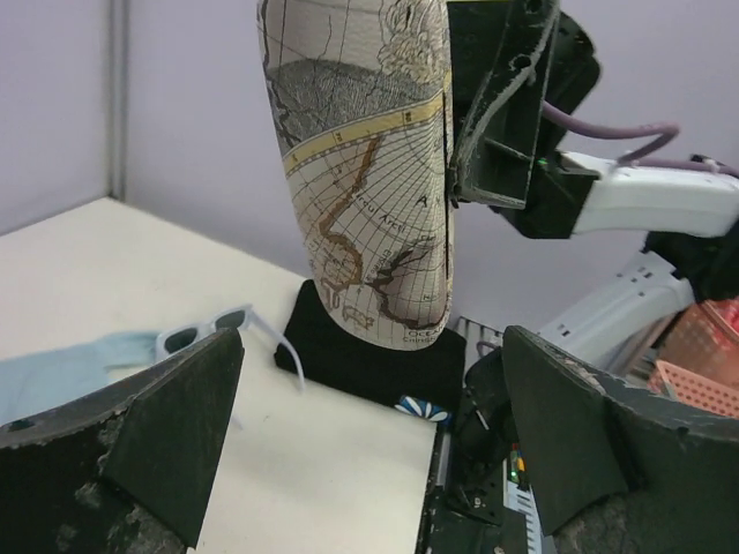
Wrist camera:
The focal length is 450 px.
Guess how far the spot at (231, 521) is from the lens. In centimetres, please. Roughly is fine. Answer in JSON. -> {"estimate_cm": 43}
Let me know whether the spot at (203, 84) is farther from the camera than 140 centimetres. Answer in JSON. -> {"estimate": false}
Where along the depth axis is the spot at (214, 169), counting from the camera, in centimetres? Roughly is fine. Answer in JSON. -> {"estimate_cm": 83}
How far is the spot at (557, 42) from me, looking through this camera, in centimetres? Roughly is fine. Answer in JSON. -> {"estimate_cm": 28}
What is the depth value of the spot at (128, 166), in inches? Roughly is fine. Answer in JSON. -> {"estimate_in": 34}
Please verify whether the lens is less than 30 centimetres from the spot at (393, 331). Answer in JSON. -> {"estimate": true}
